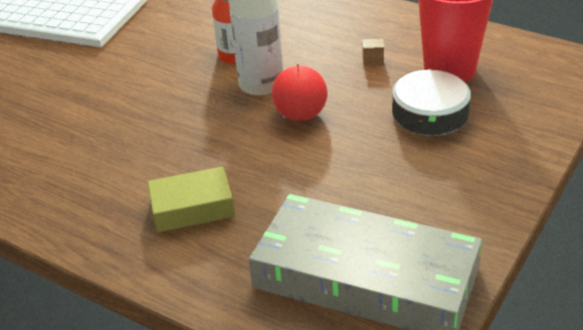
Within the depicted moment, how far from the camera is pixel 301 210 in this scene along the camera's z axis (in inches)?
29.34

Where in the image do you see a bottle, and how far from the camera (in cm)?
[254,22], 89.8 cm

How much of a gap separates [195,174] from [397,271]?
240 millimetres

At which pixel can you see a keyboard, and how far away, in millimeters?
(24, 4), 1123 millimeters

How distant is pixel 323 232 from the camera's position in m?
0.721

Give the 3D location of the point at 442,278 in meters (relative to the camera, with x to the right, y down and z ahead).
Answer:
(0.125, 0.094, 0.671)

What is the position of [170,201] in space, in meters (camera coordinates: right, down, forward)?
(-0.114, 0.035, 0.785)

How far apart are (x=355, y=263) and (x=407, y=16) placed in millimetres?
490

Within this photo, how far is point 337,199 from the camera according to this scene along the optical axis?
810mm

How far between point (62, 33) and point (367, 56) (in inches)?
15.39

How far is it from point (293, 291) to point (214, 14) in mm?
408

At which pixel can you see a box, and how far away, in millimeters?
(368, 266), 687 millimeters

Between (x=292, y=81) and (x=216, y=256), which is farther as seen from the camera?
(x=292, y=81)

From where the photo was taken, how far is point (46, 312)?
1.930 m

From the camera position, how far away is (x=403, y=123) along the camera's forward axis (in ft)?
2.895

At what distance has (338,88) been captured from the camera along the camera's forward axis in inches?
37.82

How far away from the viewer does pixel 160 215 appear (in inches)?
30.57

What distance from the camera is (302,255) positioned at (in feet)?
2.303

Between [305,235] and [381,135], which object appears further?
[381,135]

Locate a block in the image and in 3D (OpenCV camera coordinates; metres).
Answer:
(373, 52), at (0.098, -0.134, 0.982)
